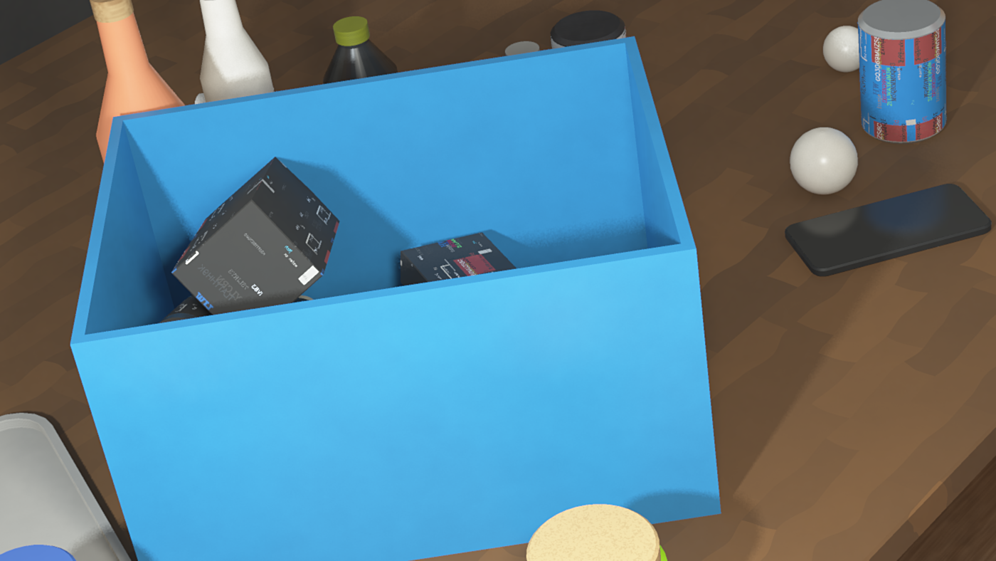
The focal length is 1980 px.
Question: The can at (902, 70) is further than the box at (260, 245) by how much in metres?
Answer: 0.33 m

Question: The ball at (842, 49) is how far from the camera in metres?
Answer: 1.83 m

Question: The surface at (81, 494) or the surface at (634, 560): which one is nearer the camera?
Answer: the surface at (634, 560)

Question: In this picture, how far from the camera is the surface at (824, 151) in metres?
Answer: 1.65 m

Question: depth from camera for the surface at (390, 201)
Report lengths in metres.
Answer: 1.55 m

